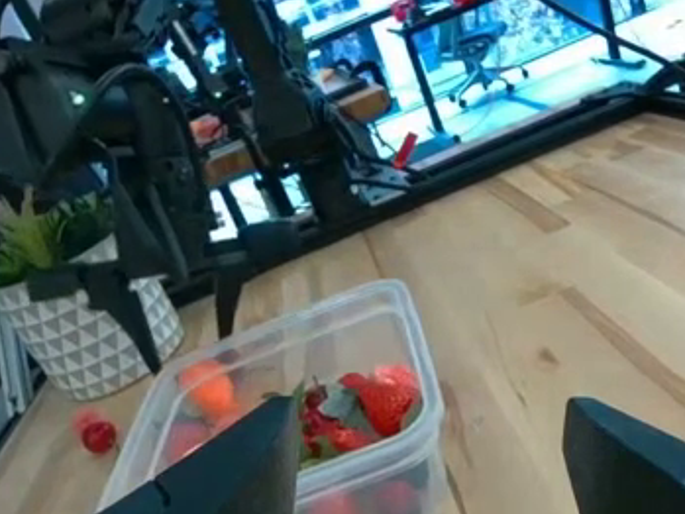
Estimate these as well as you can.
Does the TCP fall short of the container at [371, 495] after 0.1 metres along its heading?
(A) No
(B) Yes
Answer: (B)
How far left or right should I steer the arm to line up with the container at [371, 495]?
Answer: Left 1.8 centimetres.
